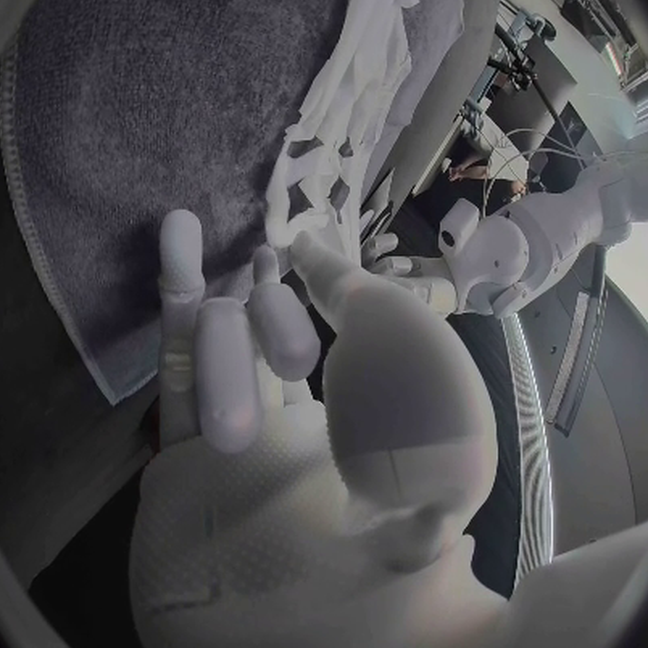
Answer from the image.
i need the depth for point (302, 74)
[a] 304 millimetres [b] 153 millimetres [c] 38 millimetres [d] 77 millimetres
d
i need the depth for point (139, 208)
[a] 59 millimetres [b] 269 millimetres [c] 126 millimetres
a
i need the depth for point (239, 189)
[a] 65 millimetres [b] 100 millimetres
b
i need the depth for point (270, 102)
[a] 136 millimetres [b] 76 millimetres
b
